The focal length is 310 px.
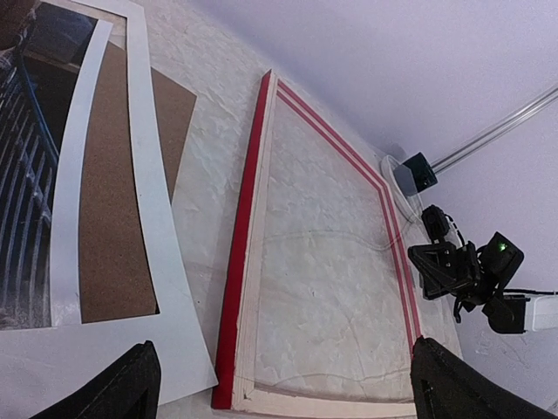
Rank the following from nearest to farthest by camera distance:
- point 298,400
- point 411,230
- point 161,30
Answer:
point 298,400
point 161,30
point 411,230

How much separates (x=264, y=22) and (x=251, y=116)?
22.9cm

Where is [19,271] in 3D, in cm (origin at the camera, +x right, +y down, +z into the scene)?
(-12.8, 3.0, 11.1)

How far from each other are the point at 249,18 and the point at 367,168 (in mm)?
347

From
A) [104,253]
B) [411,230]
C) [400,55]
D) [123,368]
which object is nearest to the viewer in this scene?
[123,368]

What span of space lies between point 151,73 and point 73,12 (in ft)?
0.356

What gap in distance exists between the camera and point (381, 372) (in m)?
0.306

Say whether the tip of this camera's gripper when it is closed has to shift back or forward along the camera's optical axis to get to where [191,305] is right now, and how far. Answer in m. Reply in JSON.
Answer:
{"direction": "forward", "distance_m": 0.085}

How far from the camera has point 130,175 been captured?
0.190m

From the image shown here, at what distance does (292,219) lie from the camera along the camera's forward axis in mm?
318

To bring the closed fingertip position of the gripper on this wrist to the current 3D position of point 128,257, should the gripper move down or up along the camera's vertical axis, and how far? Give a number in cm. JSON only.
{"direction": "up", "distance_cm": 2.3}

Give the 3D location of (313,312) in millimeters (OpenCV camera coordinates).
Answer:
(31, 94, 271)

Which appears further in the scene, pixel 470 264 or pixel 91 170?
pixel 470 264

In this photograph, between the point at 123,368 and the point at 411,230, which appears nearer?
the point at 123,368

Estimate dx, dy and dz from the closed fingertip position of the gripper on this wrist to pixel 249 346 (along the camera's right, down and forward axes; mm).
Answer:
(-20, 34, 84)

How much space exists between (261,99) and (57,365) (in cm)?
36.0

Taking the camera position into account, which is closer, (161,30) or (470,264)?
(161,30)

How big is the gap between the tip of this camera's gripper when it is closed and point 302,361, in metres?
0.156

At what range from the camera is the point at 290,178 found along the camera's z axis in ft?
1.172

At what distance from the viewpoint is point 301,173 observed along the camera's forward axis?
38.3cm

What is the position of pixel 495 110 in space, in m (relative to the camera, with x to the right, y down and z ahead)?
(0.605, -0.279, 0.686)

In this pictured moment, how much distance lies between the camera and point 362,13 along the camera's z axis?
0.459 metres

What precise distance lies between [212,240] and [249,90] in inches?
9.70

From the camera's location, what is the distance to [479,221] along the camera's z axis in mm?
721

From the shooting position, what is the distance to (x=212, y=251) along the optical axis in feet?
0.724

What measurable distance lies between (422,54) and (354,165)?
29.1cm

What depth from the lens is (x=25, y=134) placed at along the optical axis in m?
0.140
